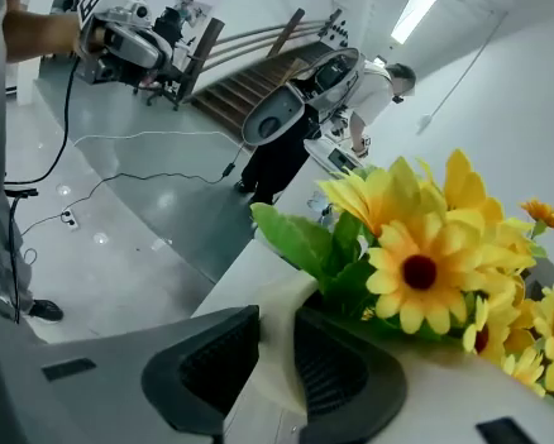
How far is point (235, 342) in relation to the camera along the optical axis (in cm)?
7.8

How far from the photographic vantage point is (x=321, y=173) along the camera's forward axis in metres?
0.912

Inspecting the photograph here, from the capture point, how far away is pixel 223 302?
45.8 centimetres

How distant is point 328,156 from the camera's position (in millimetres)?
852

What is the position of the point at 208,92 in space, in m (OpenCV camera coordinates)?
(-0.989, -1.841, 2.342)

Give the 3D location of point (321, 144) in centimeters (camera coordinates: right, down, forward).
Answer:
(21.7, -37.5, 87.5)

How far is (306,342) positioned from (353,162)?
2.823 ft

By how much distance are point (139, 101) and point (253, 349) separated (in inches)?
101.86

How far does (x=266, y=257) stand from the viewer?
63.0 cm

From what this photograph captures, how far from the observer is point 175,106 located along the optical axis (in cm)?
196.5

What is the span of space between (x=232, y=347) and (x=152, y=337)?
0.115 feet

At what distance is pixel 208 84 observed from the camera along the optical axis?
7.850 ft

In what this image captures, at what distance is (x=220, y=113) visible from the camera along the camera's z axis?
226.3cm
